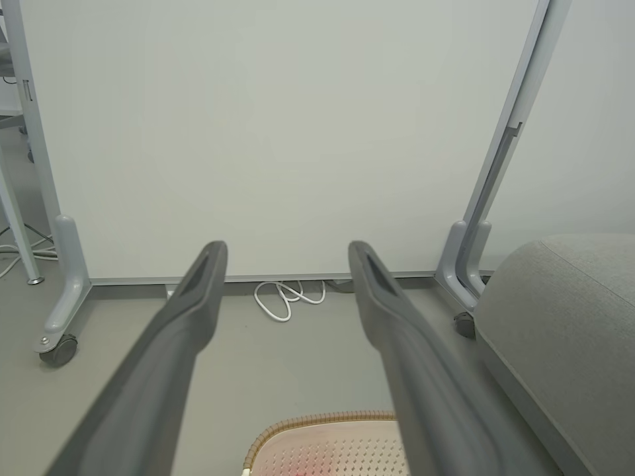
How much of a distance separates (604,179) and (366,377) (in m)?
0.86

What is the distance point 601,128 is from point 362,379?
862 mm

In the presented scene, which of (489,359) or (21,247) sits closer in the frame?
(489,359)

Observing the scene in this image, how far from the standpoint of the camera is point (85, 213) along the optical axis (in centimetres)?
65.5

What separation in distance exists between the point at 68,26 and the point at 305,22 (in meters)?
0.41

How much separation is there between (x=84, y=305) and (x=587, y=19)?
1320mm

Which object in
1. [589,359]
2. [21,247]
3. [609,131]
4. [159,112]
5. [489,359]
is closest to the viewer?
[589,359]

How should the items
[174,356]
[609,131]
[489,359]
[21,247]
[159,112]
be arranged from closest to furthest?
1. [174,356]
2. [159,112]
3. [489,359]
4. [21,247]
5. [609,131]

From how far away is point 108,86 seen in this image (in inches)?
21.64

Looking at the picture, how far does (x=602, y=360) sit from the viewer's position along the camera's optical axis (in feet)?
1.49

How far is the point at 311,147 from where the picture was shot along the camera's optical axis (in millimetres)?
691

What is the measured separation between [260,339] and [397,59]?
67.2 cm

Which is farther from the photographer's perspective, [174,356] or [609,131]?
[609,131]

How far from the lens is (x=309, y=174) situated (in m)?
0.72

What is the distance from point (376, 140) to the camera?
71.7 cm

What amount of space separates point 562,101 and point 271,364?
0.90 m

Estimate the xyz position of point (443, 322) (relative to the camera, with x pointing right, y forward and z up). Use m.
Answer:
(0.336, 0.884, -0.225)

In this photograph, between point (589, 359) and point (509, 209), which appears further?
point (509, 209)

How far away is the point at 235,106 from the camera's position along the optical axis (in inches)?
24.21

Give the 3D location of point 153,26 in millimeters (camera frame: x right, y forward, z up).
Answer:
(-282, 520, 367)

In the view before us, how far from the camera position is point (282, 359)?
0.71 metres

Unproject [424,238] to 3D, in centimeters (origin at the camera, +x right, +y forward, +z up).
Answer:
(29.0, 88.8, 0.0)

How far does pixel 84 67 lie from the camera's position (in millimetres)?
526
